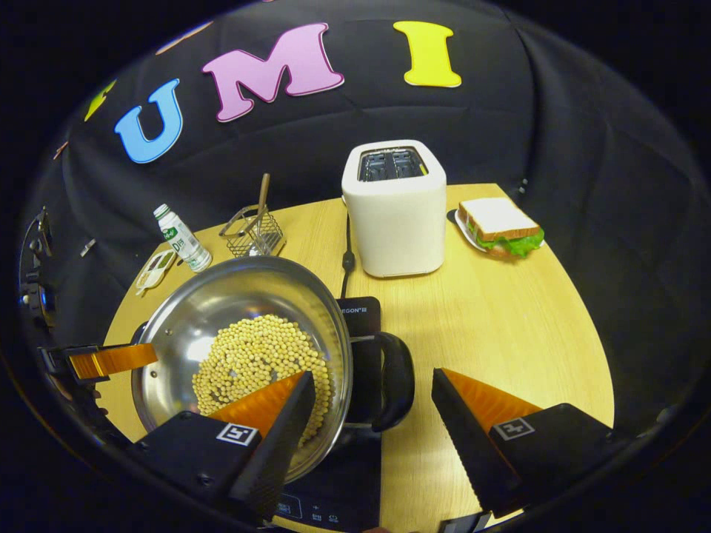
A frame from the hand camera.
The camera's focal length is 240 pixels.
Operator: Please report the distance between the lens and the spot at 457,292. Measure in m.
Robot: 0.296
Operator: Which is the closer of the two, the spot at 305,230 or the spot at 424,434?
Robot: spot at 424,434
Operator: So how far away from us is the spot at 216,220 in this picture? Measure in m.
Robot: 0.761
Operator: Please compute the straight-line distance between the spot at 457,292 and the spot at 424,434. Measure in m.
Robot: 0.206
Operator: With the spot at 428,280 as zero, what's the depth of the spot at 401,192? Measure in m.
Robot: -0.089
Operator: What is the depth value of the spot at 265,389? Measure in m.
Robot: 0.113
